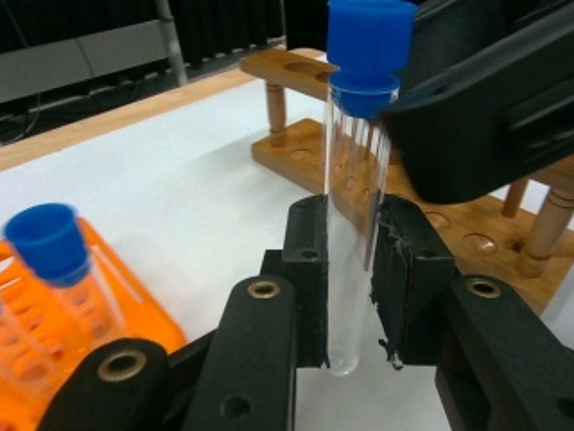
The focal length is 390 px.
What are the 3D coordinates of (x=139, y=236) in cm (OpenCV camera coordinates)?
(-10.0, 1.4, 27.3)

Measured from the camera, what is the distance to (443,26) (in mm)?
100

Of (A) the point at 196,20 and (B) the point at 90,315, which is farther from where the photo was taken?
(A) the point at 196,20

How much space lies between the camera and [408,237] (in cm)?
7.9

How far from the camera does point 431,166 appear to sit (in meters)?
0.07

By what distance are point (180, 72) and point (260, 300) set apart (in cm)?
184.9

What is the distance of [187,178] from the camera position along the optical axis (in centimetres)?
32.2

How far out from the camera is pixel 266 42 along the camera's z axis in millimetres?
2558

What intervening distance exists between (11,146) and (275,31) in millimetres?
2442

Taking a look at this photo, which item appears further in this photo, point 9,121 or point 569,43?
point 9,121

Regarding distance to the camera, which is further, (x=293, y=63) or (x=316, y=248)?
(x=293, y=63)

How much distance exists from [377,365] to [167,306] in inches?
4.72

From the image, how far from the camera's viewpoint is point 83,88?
1970mm

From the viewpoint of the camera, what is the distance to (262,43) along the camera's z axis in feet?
8.34

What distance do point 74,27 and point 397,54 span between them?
2.10m

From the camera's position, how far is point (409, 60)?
0.342ft

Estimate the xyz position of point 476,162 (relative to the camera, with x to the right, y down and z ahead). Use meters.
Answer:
(0.034, -0.010, 0.068)

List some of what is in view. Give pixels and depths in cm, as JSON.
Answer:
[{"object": "capped tube", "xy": [356, 169], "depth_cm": 7.2}]
